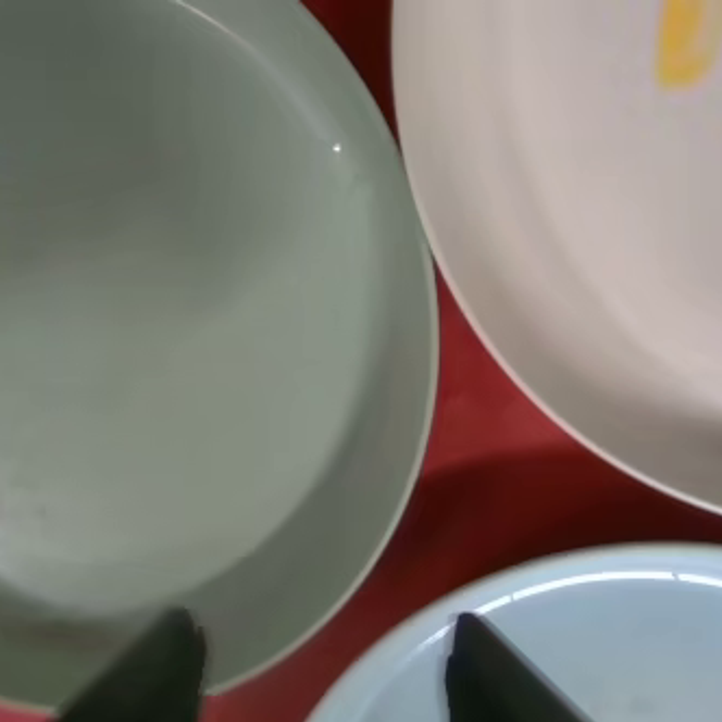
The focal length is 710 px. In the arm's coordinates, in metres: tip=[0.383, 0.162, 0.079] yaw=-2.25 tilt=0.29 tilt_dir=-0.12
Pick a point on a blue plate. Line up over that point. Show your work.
Blue plate: at (716, 675)
Where the gripper would land: (369, 477)
Gap right in the image ≈ 0.084 m
Gap up in the image ≈ -0.045 m
Image right, in the arm's axes = (cos(yaw), sin(yaw)) = (cos(-2.25), sin(-2.25)) = (-0.628, -0.778)
Image up, in the arm's axes = (-sin(yaw), cos(yaw)) = (0.778, -0.628)
Move = gap right × image right + gap up × image up = 0.084 × (-0.628, -0.778) + (-0.045) × (0.778, -0.628) = (-0.088, -0.037) m
Goal = tip + move = (0.383, 0.162) + (-0.088, -0.037) = (0.295, 0.125) m
Length of the move = √((-0.088)² + (-0.037)²) = 0.095 m
Lined up already (within 0.02 m)? 0.095 ≥ 0.02, so no
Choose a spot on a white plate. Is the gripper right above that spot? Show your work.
White plate: at (716, 240)
Where the gripper would land: (369, 477)
Gap right in the image ≈ 0.072 m
Gap up in the image ≈ 0.056 m
Image right, in the arm's axes = (cos(yaw), sin(yaw)) = (cos(-2.25), sin(-2.25)) = (-0.628, -0.778)
Image up, in the arm's axes = (-sin(yaw), cos(yaw)) = (0.778, -0.628)
Move = gap right × image right + gap up × image up = 0.072 × (-0.628, -0.778) + 0.056 × (0.778, -0.628) = (-0.002, -0.091) m
Goal = tip + move = (0.383, 0.162) + (-0.002, -0.091) = (0.381, 0.071) m
Length of the move = √((-0.002)² + (-0.091)²) = 0.091 m
Lined up (within 0.02 m)? 0.091 ≥ 0.02, so no
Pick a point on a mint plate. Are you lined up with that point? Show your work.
Mint plate: at (42, 327)
Where the gripper would land: (369, 477)
Gap right in the image ≈ -0.085 m
Gap up in the image ≈ 0.034 m
Image right, in the arm's axes = (cos(yaw), sin(yaw)) = (cos(-2.25), sin(-2.25)) = (-0.628, -0.778)
Image up, in the arm's axes = (-sin(yaw), cos(yaw)) = (0.778, -0.628)
Move = gap right × image right + gap up × image up = -0.085 × (-0.628, -0.778) + 0.034 × (0.778, -0.628) = (0.080, 0.045) m
Goal = tip + move = (0.383, 0.162) + (0.080, 0.045) = (0.463, 0.207) m
Length of the move = √(0.080² + 0.045²) = 0.092 m
Lined up (within 0.02 m)? 0.092 ≥ 0.02, so no
